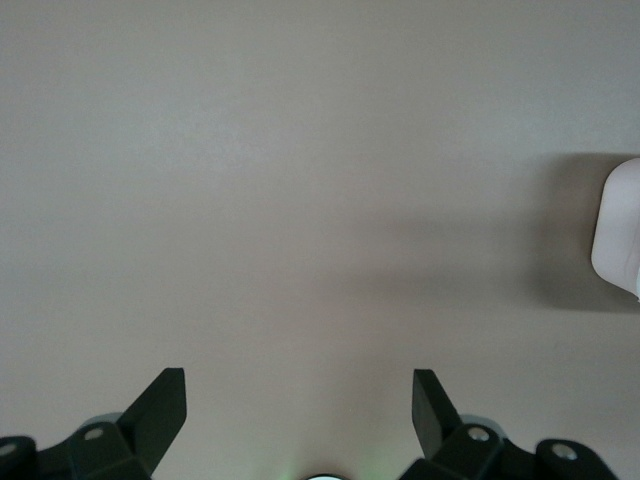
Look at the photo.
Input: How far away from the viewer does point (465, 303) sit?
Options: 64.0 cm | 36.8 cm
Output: 64.0 cm
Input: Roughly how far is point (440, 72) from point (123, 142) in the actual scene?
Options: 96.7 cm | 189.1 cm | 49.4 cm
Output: 49.4 cm
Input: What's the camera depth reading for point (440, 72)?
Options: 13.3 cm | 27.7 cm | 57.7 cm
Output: 57.7 cm
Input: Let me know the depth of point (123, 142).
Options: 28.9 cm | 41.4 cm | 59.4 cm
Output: 59.4 cm
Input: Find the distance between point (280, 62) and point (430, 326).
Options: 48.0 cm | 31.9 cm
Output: 48.0 cm
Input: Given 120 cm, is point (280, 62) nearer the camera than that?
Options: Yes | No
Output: Yes
